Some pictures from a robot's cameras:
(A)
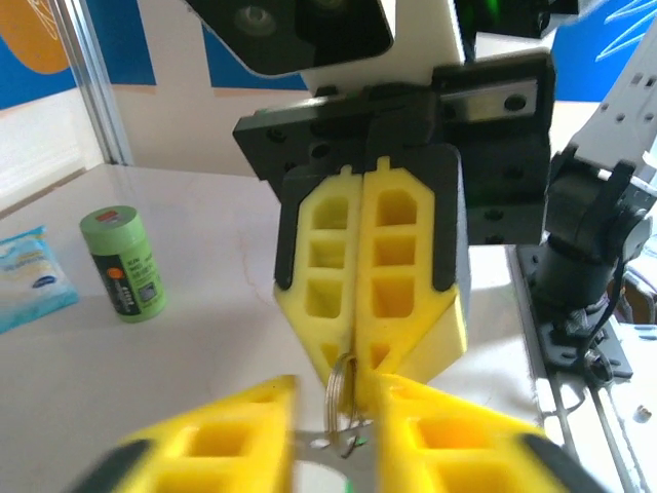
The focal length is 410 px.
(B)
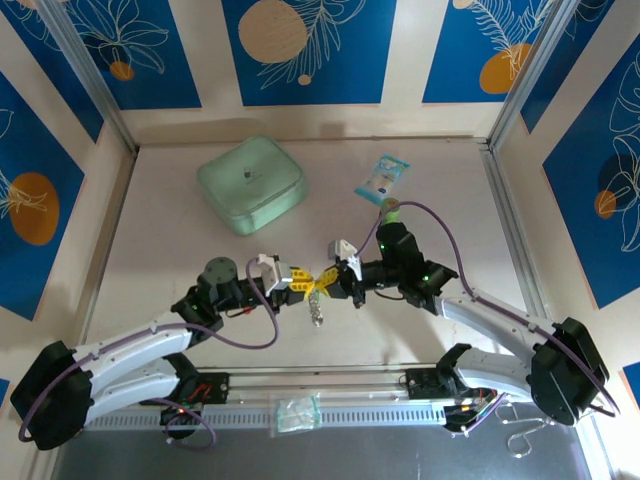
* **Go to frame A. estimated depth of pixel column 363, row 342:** 0.100m
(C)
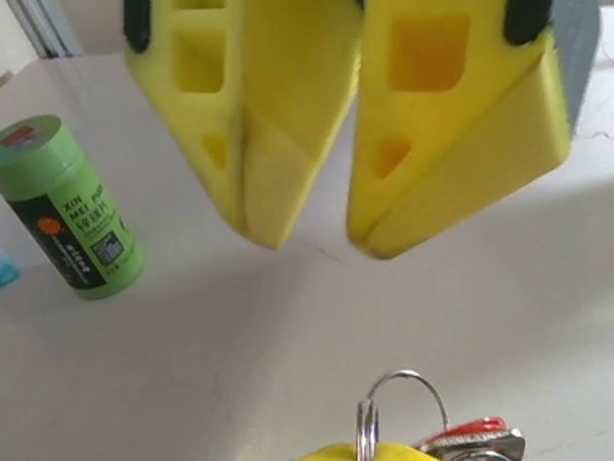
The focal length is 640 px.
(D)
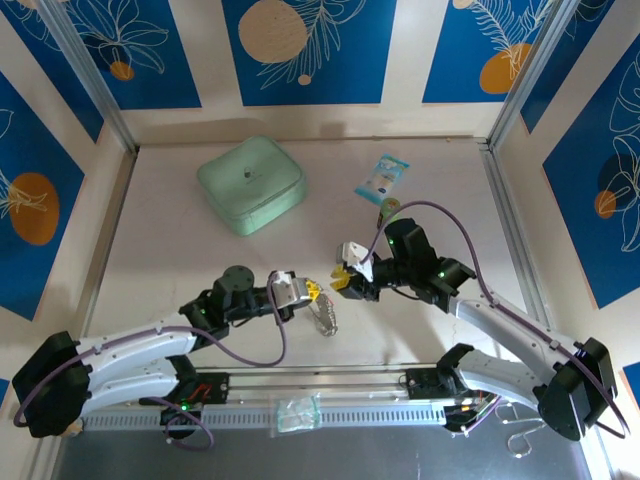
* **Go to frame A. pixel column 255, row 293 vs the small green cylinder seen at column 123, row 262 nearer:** The small green cylinder seen at column 123, row 262
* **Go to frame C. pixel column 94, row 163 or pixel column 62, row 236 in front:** Pixel column 62, row 236
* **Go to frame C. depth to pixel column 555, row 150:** 0.092m
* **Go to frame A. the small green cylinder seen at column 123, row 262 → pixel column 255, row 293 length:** 0.133m
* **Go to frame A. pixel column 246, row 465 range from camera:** 0.059m
